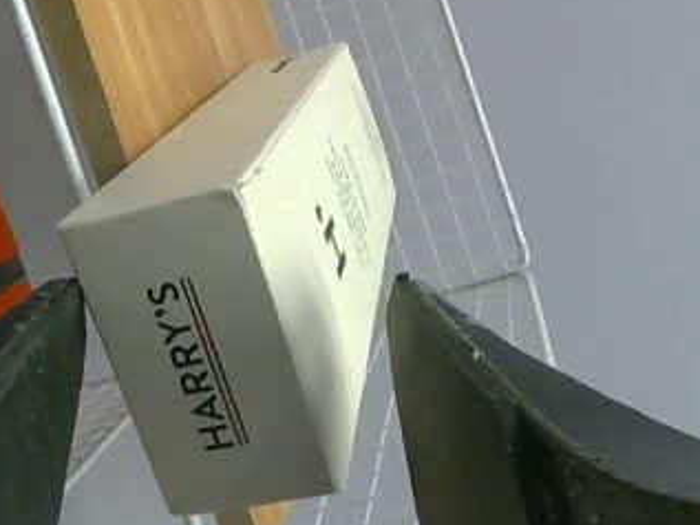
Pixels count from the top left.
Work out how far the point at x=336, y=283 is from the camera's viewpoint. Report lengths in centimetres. 17.3 cm.
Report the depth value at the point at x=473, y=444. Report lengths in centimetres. 10.0 cm.
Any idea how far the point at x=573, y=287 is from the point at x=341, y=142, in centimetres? 26.5 cm.
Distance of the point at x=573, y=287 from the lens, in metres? 0.451 m.
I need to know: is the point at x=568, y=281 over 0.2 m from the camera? Yes.
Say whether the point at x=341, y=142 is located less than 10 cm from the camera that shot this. No.
